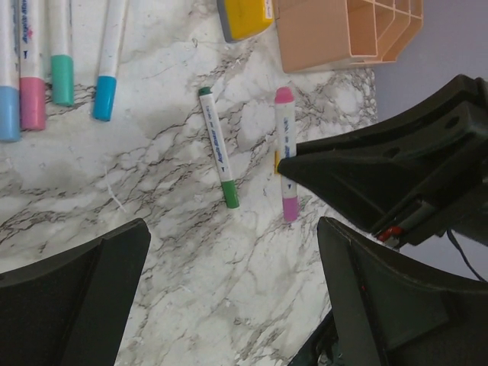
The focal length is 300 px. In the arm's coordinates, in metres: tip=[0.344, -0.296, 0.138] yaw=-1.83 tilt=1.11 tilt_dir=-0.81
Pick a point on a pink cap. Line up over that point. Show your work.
Pink cap: pixel (33, 89)
Spot straight below the gripper: (121, 210)
Error right in the picture ≈ -0.060 m
Error up in the picture ≈ 0.078 m
Picture right, in the arm's axes = (cos(yaw), sin(yaw)) = (cos(-1.83), sin(-1.83)) = (-0.256, -0.967)
Picture up, in the arm's axes = (-sin(yaw), cos(yaw)) = (0.967, -0.256)
Move = error right × picture right + error up × picture up = -0.060 × (-0.256, -0.967) + 0.078 × (0.967, -0.256) = (0.091, 0.038) m
Goal = tip + move = (0.344, -0.296) + (0.091, 0.038) = (0.435, -0.258) m
Length of the move = √(0.091² + 0.038²) = 0.099 m
Already lined up (within 0.02 m)? 0.099 ≥ 0.02, so no
